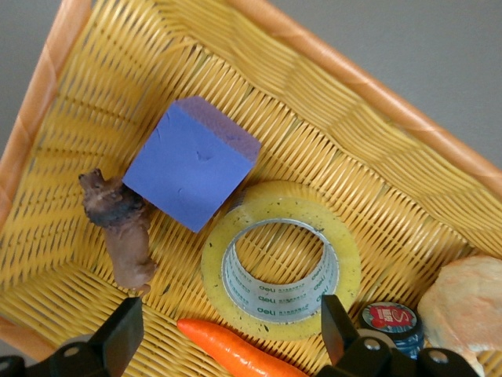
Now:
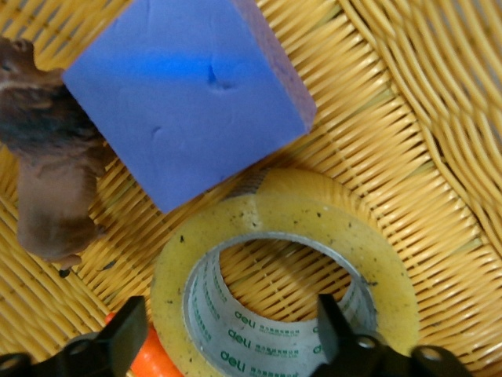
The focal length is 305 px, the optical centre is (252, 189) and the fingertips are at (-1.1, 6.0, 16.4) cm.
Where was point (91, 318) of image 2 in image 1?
[167, 330]
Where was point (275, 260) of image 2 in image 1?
[272, 244]
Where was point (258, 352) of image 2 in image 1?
[281, 303]
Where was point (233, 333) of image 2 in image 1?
[262, 298]
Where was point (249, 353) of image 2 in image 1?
[275, 305]
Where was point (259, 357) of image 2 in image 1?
[282, 305]
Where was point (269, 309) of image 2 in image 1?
[281, 278]
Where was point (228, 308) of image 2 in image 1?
[254, 285]
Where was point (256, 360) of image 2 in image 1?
[281, 307]
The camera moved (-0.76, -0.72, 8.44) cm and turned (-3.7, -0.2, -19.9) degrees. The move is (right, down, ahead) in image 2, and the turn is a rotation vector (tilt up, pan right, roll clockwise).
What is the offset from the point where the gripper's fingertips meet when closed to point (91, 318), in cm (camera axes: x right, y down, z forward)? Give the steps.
Match in image 1: (167, 330)
Lens distortion: small
Corrected for the turn = (167, 330) rotated by (3.7, 0.2, 19.9) degrees = (132, 271)
Disparity in y = 271 − 318 = -47 px
Pixels from centre = 271 − 189 = 82 px
Depth = (focal length × move down − pixels from centre × move ahead) / disparity = (305 × (-0.72) − 82 × 8.44) / (-47) = (-219.6 − 692.08) / (-47) = -911.68 / (-47) = 19.4 cm
Right of the camera ≈ -10.4 cm
Down from the camera ≈ 8.3 cm
From the fingertips = (right, down, depth) − fingertips = (-10.4, 8.3, 19.4) − (-1.1, 6.0, 16.4) = (-9.3, 2.3, 3.0) cm
Between the fingers? no
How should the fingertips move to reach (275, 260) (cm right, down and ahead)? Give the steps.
Match in image 1: (272, 244)
Lens distortion: small
Corrected for the turn = (272, 244) rotated by (3.7, 0.2, 19.9) degrees = (256, 228)
Disparity in y = 228 − 260 = -32 px
Pixels from centre = 228 − 189 = 39 px
Depth = (focal length × move down − pixels from centre × move ahead) / disparity = (305 × (-0.72) − 39 × 8.44) / (-32) = (-219.6 − 329.16) / (-32) = -548.76 / (-32) = 17.1 cm
Right of the camera = (x − centre x) × depth / focal length = (275 − 252) × 17.1 / 305 = 1.3 cm
Down from the camera = (y − centre y) × depth / focal length = (260 − 189) × 17.1 / 305 = 4.0 cm
From the fingertips = (right, down, depth) − fingertips = (1.3, 4.0, 17.1) − (-1.1, 6.0, 16.4) = (2.4, -2.0, 0.7) cm
Between the fingers? no
